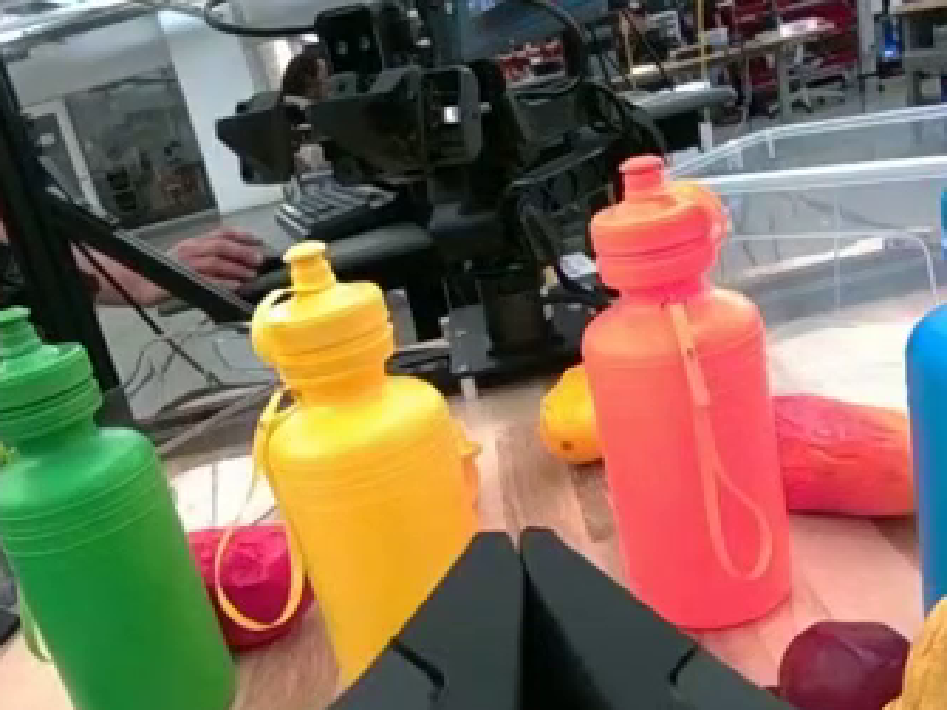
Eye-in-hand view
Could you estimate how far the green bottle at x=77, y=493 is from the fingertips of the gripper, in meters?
0.29
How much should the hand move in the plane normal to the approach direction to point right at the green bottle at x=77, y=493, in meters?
left by 0.15, down by 0.10
